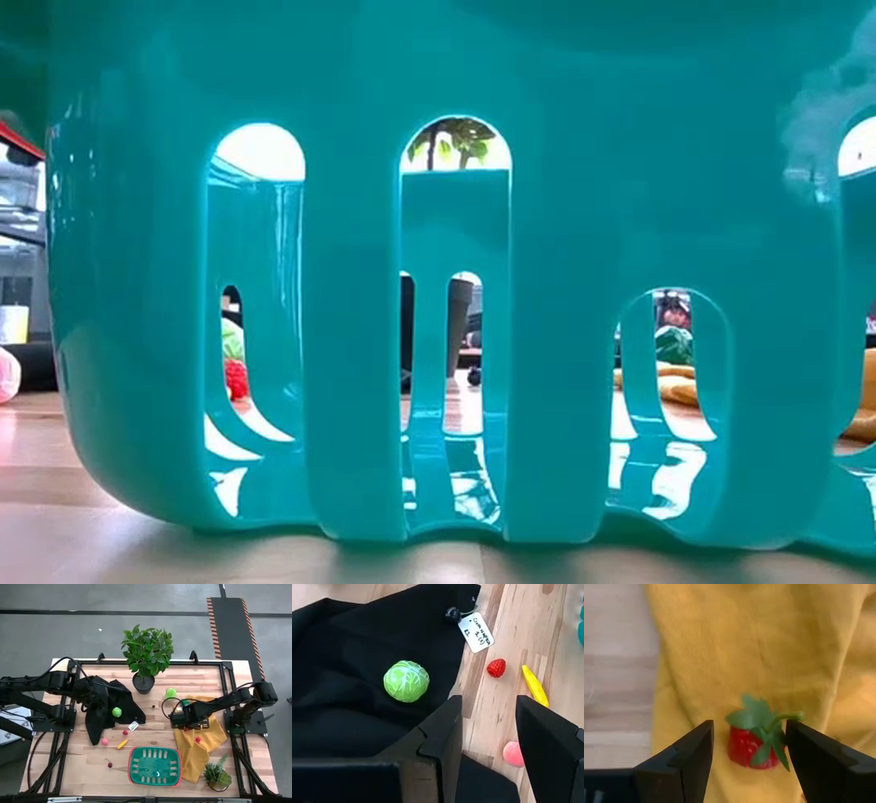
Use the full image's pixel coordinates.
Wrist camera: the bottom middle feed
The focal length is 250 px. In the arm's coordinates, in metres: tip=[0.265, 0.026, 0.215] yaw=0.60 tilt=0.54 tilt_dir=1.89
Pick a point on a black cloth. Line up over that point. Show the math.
Black cloth: at (321, 655)
Spot straight below the gripper: (449, 708)
Error right in the picture: about -0.153 m
Error up in the picture: about 0.061 m
Picture right, in the arm's axes = (cos(yaw), sin(yaw)) = (cos(0.60), sin(0.60)) = (0.825, 0.565)
Picture up, in the arm's axes = (-sin(yaw), cos(yaw)) = (-0.565, 0.825)
Move = error right * picture right + error up * picture up = -0.153 * (0.825, 0.565) + 0.061 * (-0.565, 0.825) = (-0.161, -0.036) m
Target = tip + move = (0.265, 0.026) + (-0.161, -0.036) = (0.104, -0.010) m
Distance to move = sqrt((-0.161)^2 + (-0.036)^2) = 0.165 m
Lined up before the move (within 0.02 m)? 0.165 >= 0.02, so no
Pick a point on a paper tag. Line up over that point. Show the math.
Paper tag: at (479, 631)
Spot straight below the gripper: (449, 708)
Error right in the picture: about 0.039 m
Error up in the picture: about 0.105 m
Picture right, in the arm's axes = (cos(yaw), sin(yaw)) = (cos(0.60), sin(0.60)) = (0.825, 0.565)
Picture up, in the arm's axes = (-sin(yaw), cos(yaw)) = (-0.565, 0.825)
Move = error right * picture right + error up * picture up = 0.039 * (0.825, 0.565) + 0.105 * (-0.565, 0.825) = (-0.027, 0.109) m
Target = tip + move = (0.265, 0.026) + (-0.027, 0.109) = (0.238, 0.135) m
Distance to move = sqrt((-0.027)^2 + 0.109^2) = 0.112 m
Lined up before the move (within 0.02 m)? 0.112 >= 0.02, so no
